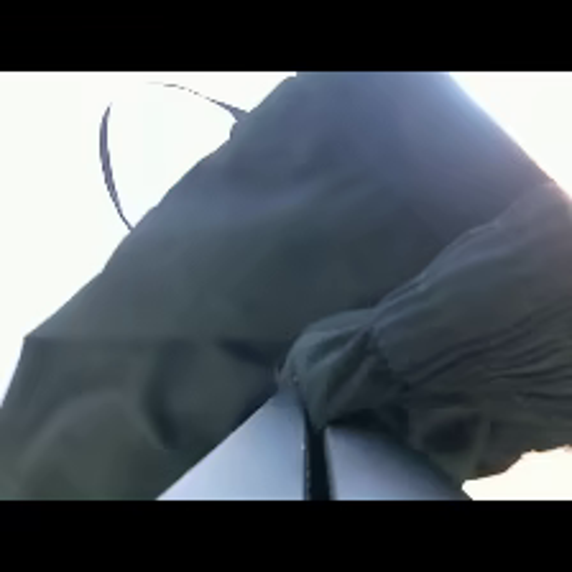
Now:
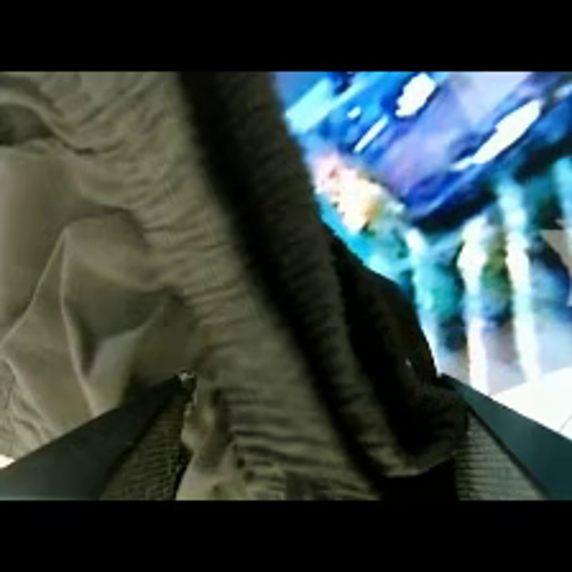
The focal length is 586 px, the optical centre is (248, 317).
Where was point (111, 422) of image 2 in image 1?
on the gripper
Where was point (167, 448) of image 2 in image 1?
on the gripper
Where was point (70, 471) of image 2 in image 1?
on the gripper
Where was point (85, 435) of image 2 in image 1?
on the gripper
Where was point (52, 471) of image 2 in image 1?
on the gripper
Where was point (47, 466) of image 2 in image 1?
on the gripper
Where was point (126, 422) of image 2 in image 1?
on the gripper
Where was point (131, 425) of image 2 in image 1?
on the gripper
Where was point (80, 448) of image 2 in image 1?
on the gripper
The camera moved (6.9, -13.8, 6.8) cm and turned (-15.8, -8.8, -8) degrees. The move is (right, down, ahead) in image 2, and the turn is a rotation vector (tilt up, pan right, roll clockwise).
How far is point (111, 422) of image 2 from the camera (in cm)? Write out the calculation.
In image 1: it moves with the camera, so can't triangulate
Estimated depth ≈ 13.3 cm
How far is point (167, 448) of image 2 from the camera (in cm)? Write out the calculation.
In image 1: it moves with the camera, so can't triangulate
Estimated depth ≈ 14.9 cm
